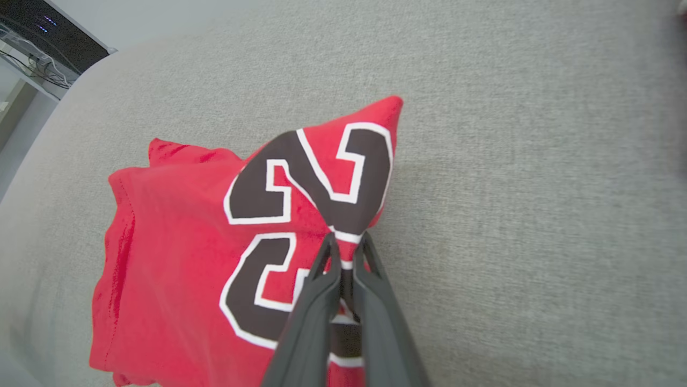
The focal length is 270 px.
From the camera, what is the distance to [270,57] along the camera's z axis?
0.246m

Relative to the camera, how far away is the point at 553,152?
131mm

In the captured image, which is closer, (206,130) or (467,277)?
(467,277)

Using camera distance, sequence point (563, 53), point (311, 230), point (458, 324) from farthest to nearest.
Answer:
1. point (563, 53)
2. point (458, 324)
3. point (311, 230)

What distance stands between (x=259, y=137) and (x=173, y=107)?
0.144 meters

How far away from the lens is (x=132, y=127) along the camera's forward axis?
11.67 inches

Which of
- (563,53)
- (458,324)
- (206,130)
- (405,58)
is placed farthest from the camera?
(206,130)

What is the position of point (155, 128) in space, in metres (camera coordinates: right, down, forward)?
(-0.197, -0.090, 0.273)

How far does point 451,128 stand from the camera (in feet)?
0.504

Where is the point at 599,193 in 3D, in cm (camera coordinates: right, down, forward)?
(11.9, -1.0, 11.9)

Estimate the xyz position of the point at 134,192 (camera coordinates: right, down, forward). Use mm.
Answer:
(-145, -16, 180)

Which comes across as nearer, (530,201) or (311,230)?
(311,230)

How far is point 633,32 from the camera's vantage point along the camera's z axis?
0.140 meters

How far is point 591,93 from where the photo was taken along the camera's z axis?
0.444 ft

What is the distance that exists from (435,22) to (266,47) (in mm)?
159

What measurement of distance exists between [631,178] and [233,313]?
0.185m

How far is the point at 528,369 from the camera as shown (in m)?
0.109

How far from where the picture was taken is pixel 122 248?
18.0cm

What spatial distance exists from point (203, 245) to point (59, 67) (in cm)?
171.5

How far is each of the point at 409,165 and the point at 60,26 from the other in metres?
1.739

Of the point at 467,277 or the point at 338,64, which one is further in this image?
the point at 338,64

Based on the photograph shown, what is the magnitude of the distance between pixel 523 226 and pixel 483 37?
13.2cm

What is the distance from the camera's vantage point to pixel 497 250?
12.6 cm
